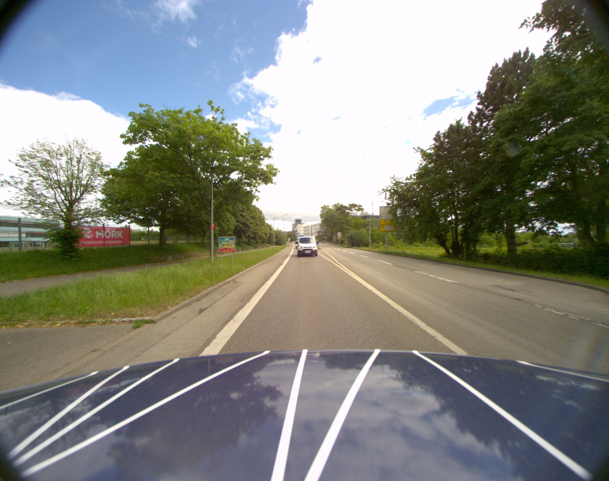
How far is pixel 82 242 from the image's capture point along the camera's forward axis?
15129 millimetres

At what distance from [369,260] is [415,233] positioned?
35.8ft

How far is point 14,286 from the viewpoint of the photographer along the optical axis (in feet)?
29.3

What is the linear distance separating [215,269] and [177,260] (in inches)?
533

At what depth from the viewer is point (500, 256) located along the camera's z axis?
56.4 ft

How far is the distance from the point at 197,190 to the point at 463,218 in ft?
69.1

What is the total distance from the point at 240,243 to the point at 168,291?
43.4 metres

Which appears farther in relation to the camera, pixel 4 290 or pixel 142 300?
pixel 4 290

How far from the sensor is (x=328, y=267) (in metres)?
12.8

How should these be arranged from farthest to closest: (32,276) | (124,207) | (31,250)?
(124,207)
(31,250)
(32,276)

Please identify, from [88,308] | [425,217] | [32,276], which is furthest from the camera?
[425,217]

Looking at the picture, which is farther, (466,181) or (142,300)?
(466,181)

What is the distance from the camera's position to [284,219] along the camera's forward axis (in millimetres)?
69852

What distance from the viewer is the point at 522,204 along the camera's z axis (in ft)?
36.5

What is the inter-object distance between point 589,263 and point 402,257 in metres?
10.6

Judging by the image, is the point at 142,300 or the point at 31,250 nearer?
the point at 142,300

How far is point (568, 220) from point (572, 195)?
3.16 meters

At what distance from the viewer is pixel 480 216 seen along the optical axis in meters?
17.7

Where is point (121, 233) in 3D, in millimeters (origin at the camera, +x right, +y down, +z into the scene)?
(-15811, -847, 18344)

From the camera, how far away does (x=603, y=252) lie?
11.3 meters

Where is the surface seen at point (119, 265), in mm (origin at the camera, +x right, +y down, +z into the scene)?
(-13137, 1603, 15126)

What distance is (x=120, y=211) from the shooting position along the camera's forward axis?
58.9ft

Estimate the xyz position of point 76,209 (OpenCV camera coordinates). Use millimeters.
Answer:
(-12563, -1827, 11714)
